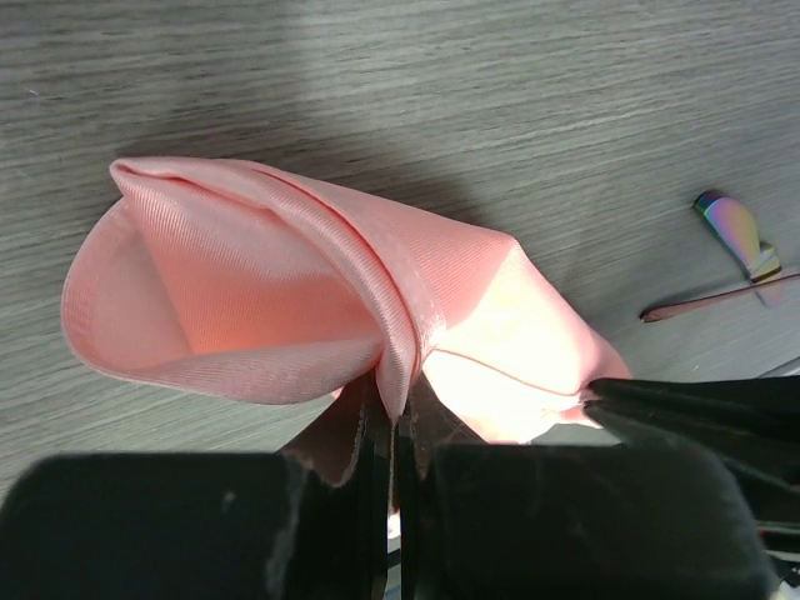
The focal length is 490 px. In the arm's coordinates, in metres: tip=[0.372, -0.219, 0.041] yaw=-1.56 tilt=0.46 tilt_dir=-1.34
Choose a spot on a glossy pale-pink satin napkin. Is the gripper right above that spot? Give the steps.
Glossy pale-pink satin napkin: pixel (248, 281)
Spot straight below the gripper: (356, 306)
Offset right in the image ≈ -0.032 m
Offset up in the image ≈ 0.032 m
Image right, in the arm's axes = (cos(yaw), sin(yaw)) = (cos(-1.56), sin(-1.56)) = (0.011, -1.000)
Image up, in the arm's axes = (-sin(yaw), cos(yaw)) = (1.000, 0.011)
Move = offset right · image right + offset up · image up = -0.032 · (0.011, -1.000) + 0.032 · (1.000, 0.011) = (0.032, 0.032) m
Target = tip + move = (0.372, -0.219) + (0.032, 0.032) = (0.404, -0.187) m
Length of the move = √(0.032² + 0.032²) = 0.045 m
Lined up (within 0.02 m)? 0.045 ≥ 0.02, so no
